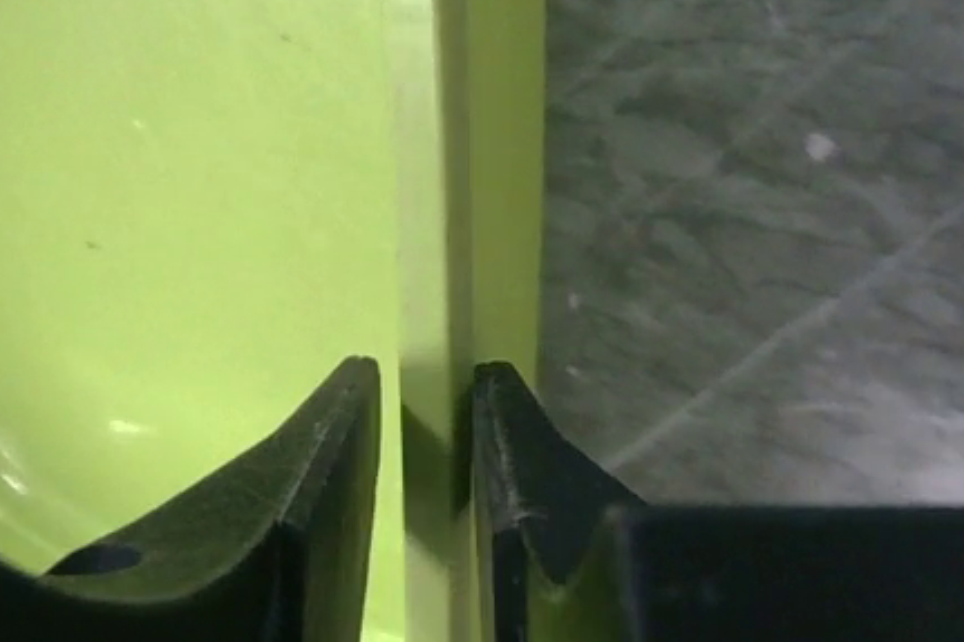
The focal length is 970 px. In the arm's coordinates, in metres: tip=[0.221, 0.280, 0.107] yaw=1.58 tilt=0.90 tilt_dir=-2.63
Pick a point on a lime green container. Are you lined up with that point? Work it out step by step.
Lime green container: pixel (25, 16)
Spot straight below the gripper: (656, 296)
Gap right in the image ≈ -0.163 m
Gap up in the image ≈ 0.071 m
Image right, in the arm's axes = (cos(yaw), sin(yaw)) = (cos(1.58), sin(1.58)) = (-0.009, 1.000)
Image up, in the arm's axes = (-sin(yaw), cos(yaw)) = (-1.000, -0.009)
Move = gap right · image right + gap up · image up = -0.163 · (-0.009, 1.000) + 0.071 · (-1.000, -0.009) = (-0.070, -0.164) m
Target = tip + move = (0.221, 0.280) + (-0.070, -0.164) = (0.151, 0.116) m
Length of the move = √((-0.070)² + (-0.164)²) = 0.178 m
Lined up (within 0.02 m)? 0.178 ≥ 0.02, so no
